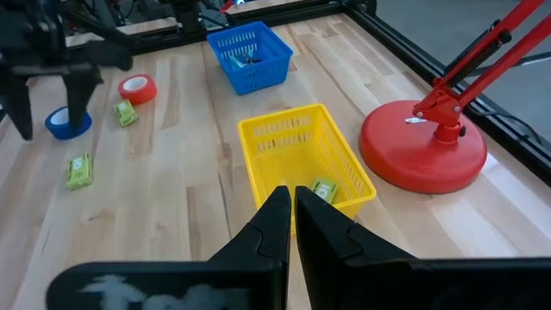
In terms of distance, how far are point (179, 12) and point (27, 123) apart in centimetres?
39.1

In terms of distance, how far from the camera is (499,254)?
0.915 ft

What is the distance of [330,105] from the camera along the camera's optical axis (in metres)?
0.451

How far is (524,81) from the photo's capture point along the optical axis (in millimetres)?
1692

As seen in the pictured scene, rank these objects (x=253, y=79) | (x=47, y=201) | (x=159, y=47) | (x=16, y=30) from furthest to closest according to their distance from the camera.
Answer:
(x=159, y=47), (x=253, y=79), (x=47, y=201), (x=16, y=30)

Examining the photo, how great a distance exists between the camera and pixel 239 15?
0.674 meters

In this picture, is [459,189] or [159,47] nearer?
[459,189]

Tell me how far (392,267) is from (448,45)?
2.420 m

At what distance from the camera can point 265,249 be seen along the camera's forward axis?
6.3 centimetres

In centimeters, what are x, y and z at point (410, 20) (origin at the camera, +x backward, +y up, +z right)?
(-230.9, 107.1, 107.4)

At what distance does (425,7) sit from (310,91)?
2.559 metres

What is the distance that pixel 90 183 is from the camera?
0.379m

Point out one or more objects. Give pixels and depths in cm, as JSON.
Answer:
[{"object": "red roll", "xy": [138, 87], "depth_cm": 49.7}]

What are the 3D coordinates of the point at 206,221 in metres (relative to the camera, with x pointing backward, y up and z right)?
(-0.326, -0.075, -0.078)

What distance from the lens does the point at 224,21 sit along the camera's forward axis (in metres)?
0.639

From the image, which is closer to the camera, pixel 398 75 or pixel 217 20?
pixel 398 75

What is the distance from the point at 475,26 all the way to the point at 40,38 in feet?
8.734

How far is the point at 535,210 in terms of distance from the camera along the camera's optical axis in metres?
0.307
